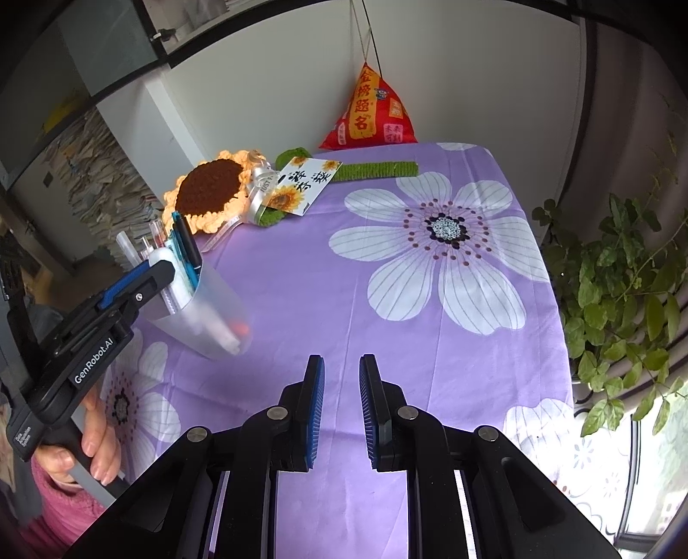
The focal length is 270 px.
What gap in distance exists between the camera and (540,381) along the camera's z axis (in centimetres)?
16.9

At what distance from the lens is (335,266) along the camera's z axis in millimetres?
286

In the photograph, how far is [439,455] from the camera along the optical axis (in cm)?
5.8

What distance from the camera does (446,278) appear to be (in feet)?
0.81

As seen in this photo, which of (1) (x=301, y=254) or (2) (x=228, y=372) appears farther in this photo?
(1) (x=301, y=254)

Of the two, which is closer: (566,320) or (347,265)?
(347,265)

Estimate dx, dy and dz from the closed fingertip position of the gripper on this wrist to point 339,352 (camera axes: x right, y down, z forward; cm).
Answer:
(-0.3, 1.5, 10.2)

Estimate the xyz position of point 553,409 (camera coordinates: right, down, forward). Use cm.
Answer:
(17.6, 9.6, 15.2)

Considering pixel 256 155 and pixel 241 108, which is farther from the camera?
pixel 241 108

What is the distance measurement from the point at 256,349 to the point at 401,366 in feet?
0.46

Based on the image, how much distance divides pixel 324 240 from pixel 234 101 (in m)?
0.53

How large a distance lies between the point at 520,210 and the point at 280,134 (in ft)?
1.95

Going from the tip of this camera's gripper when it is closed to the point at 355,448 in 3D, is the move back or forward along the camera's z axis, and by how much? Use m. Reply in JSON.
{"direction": "forward", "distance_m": 0.054}

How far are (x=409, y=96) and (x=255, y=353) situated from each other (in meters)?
0.61

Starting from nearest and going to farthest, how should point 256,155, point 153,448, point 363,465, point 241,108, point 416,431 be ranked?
1. point 416,431
2. point 363,465
3. point 153,448
4. point 256,155
5. point 241,108

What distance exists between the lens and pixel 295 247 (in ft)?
1.03

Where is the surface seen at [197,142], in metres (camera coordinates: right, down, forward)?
(-0.424, -0.444, 0.599)

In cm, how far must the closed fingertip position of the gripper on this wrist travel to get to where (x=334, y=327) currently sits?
11.8

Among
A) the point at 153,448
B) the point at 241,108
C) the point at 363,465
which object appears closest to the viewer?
the point at 363,465

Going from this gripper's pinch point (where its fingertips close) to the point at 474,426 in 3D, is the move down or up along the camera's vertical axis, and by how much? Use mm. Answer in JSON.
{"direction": "down", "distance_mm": 66}

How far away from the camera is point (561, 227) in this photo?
0.42 meters

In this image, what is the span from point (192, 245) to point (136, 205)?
108.6 centimetres

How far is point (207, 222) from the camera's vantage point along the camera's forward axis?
334 millimetres

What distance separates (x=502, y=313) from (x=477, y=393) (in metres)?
0.08

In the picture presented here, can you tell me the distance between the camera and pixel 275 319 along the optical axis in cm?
26.7

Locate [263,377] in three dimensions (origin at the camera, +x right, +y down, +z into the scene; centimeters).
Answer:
(-7.4, 7.9, 23.4)

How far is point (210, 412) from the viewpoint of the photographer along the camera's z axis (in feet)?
0.73
